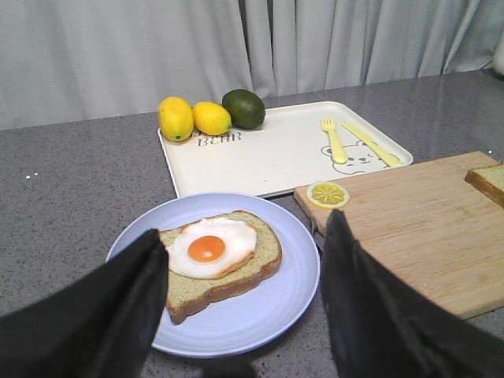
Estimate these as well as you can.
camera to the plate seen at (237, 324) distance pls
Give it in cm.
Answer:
37.8
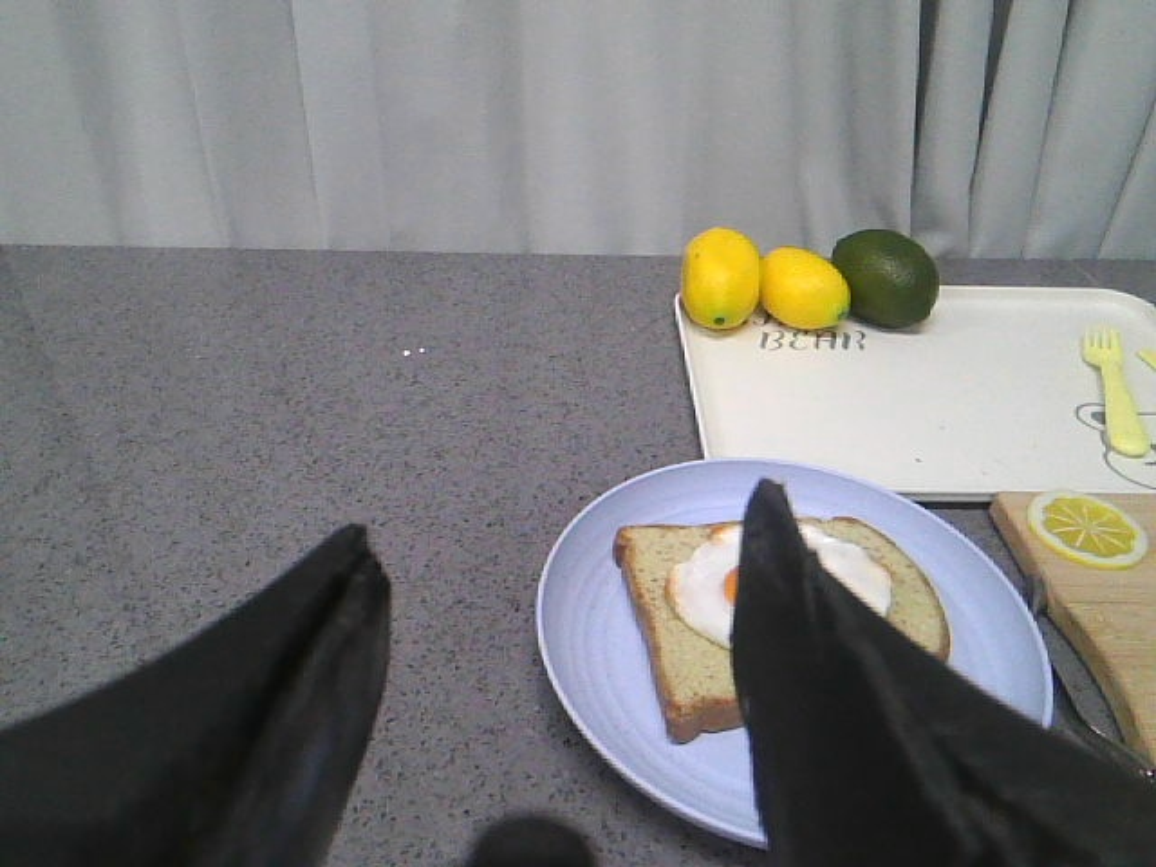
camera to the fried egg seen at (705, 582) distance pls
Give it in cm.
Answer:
41.8
